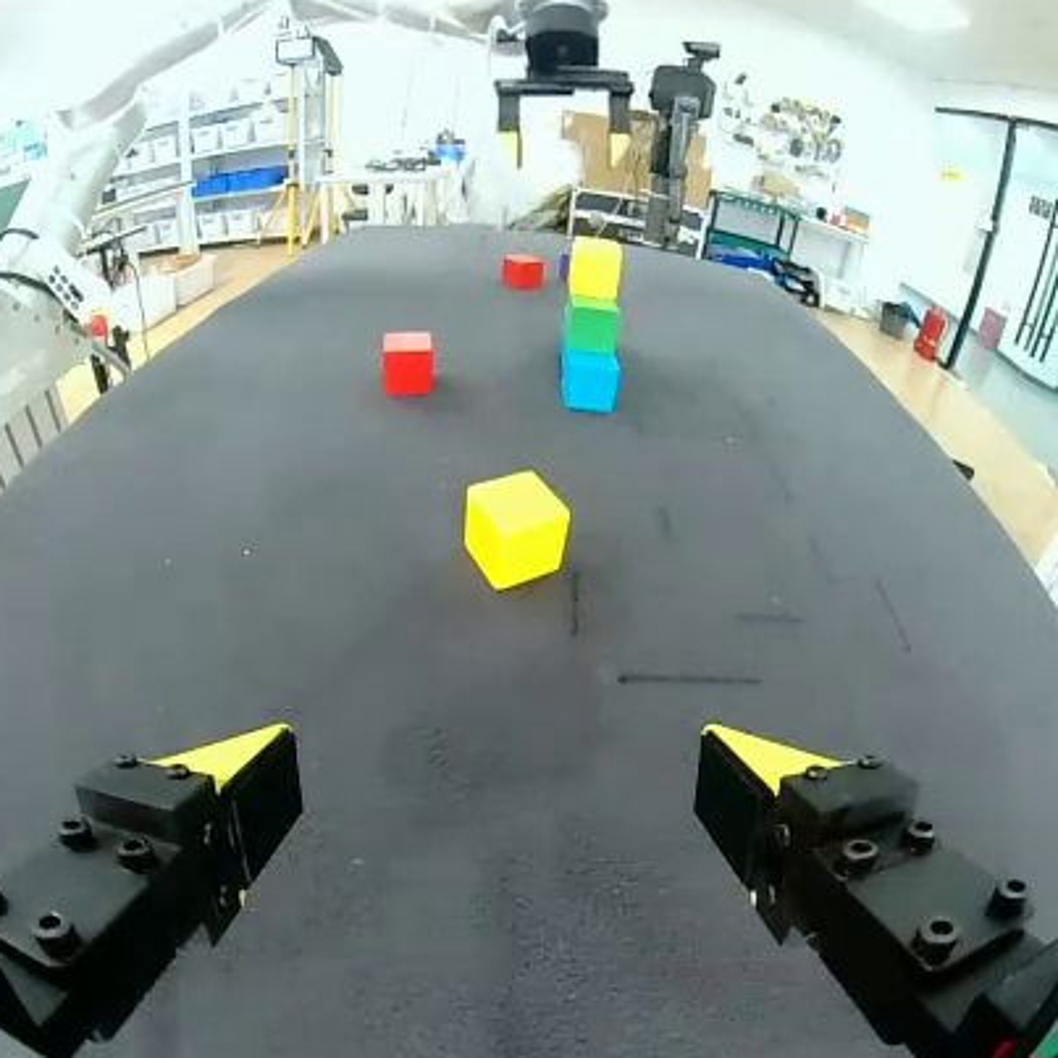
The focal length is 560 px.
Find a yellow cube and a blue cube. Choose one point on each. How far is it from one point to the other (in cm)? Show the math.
Yellow cube: at (515, 518), depth ≈ 20.3 cm
Blue cube: at (586, 374), depth ≈ 32.1 cm
Offset in the image plane ≈ 10.1 cm
Depth offset = 32.1 - 20.3 = 11.8 cm
Distance = sqrt(offset in the image plane^2 + depth offset^2) = sqrt(10.1^2 + 11.8^2) = 15.5 cm
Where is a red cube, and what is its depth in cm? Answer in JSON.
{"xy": [410, 355], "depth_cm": 31.9}
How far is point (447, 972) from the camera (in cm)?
11.0
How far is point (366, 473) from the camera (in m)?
0.266
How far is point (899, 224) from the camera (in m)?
3.210
